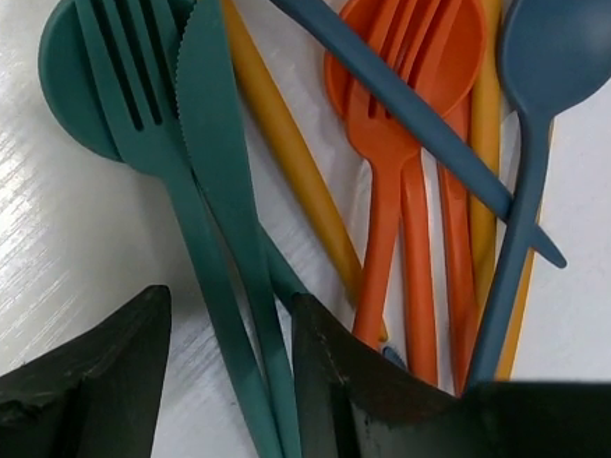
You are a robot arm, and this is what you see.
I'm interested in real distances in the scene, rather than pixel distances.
Length of the straight line joining the spot at pixel (282, 338) and the spot at pixel (480, 348)? Reply in plain English.

Straight-line distance, the spot at pixel (282, 338) to the spot at pixel (480, 348): 2.4 inches.

Camera-wise, the spot at pixel (269, 239) or the spot at pixel (221, 49), which is closer? Answer in a sentence.

Of the spot at pixel (269, 239) and the spot at pixel (221, 49), the lower depth value goes to the spot at pixel (221, 49).

Depth comparison between the spot at pixel (55, 66) and the spot at pixel (596, 319): which is farther? Answer in a sentence.

Of the spot at pixel (55, 66) and the spot at pixel (596, 319), the one farther from the camera is the spot at pixel (596, 319).

Tell me how far into the scene the spot at pixel (431, 172) sits, measured from the camera. Answer in a sentence.

Looking through the camera, the spot at pixel (431, 172) is about 6.5 inches away.

